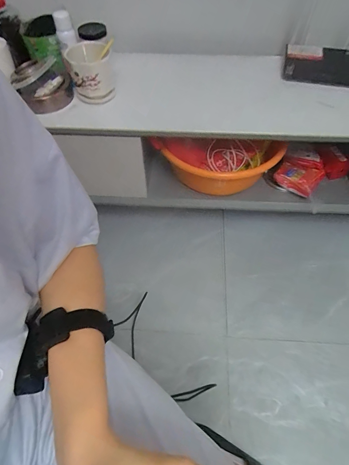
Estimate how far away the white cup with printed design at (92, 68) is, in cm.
71.6
